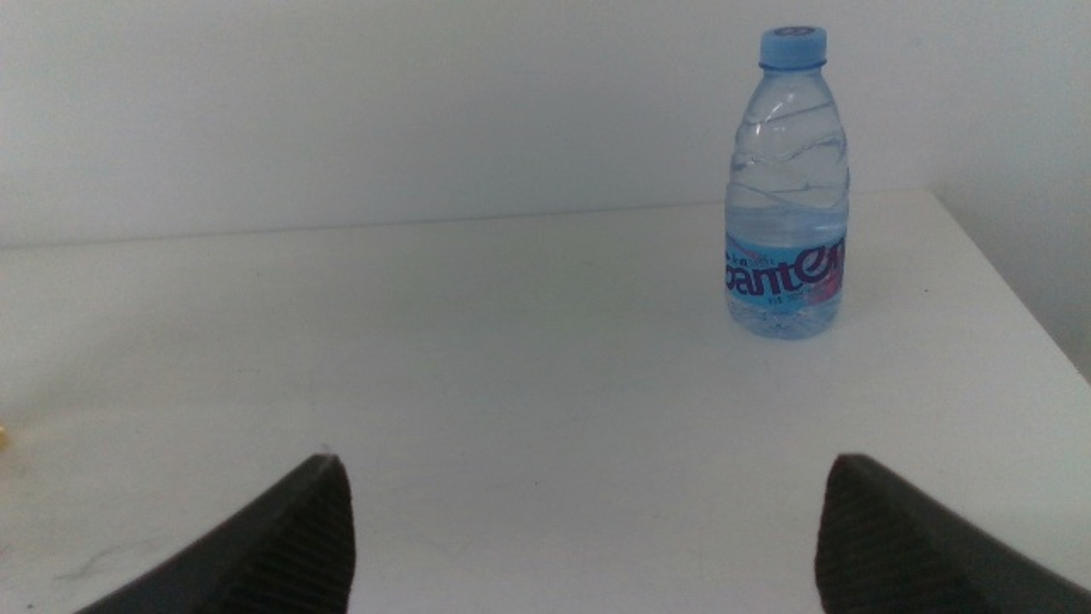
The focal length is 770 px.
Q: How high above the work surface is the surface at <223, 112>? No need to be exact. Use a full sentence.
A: The surface at <223, 112> is 10 centimetres above the work surface.
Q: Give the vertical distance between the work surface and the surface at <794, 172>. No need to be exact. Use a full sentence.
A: The surface at <794, 172> is 10 centimetres above the work surface.
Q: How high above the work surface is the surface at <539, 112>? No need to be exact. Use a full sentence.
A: Measured up from the work surface, the surface at <539, 112> is at 8 centimetres.
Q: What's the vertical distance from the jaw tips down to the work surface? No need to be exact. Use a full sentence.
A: To bring its tips level with the work surface, the hand must descend 17 centimetres.
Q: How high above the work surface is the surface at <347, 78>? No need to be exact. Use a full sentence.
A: Relative to the work surface, the height of the surface at <347, 78> is 12 centimetres.
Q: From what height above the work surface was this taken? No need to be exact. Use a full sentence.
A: The lens's height over the work surface is 26 centimetres.
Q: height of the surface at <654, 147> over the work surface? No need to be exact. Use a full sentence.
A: The surface at <654, 147> is 5 centimetres above the work surface.
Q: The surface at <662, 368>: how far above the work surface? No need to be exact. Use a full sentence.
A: The surface at <662, 368> is 0 centimetres above the work surface.
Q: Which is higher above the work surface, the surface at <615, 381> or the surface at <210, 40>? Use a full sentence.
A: Of the surface at <615, 381> and the surface at <210, 40>, the surface at <210, 40> is higher.
